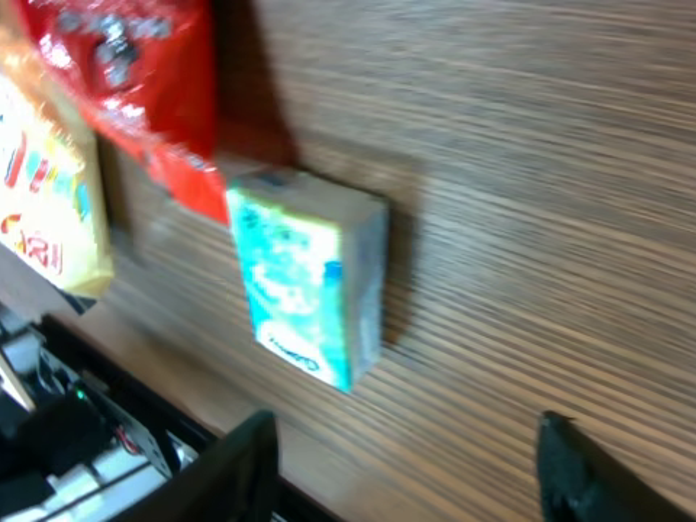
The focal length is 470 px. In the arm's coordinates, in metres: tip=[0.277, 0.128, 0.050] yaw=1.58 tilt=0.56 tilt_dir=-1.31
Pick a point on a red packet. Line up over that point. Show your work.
Red packet: at (126, 51)
Where the gripper would land: (519, 280)
Gap right in the picture: about -0.123 m
Gap up in the picture: about 0.057 m
Picture right, in the arm's axes = (cos(yaw), sin(yaw)) = (cos(1.58), sin(1.58)) = (-0.009, 1.000)
Picture up, in the arm's axes = (-sin(yaw), cos(yaw)) = (-1.000, -0.009)
Move = gap right * picture right + gap up * picture up = -0.123 * (-0.009, 1.000) + 0.057 * (-1.000, -0.009) = (-0.056, -0.124) m
New position = tip + move = (0.277, 0.128) + (-0.056, -0.124) = (0.221, 0.004) m
Distance to move = sqrt((-0.056)^2 + (-0.124)^2) = 0.136 m
Lined up before the move (within 0.02 m)? 0.136 >= 0.02, so no
